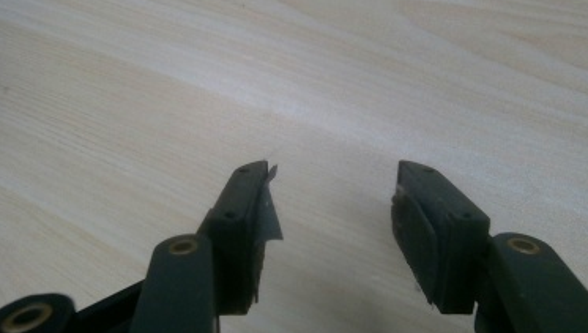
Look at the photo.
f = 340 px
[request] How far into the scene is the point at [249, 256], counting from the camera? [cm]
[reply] It's about 7.4 cm away.
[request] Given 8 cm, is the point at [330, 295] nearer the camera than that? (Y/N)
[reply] N
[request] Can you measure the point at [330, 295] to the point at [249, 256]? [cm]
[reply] Around 5.4 cm, point to point.
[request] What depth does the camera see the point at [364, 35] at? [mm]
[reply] Close to 132 mm.
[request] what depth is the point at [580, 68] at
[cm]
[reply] Looks like 11.2 cm.
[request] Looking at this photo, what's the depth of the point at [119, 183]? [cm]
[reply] Somewhere near 14.5 cm.
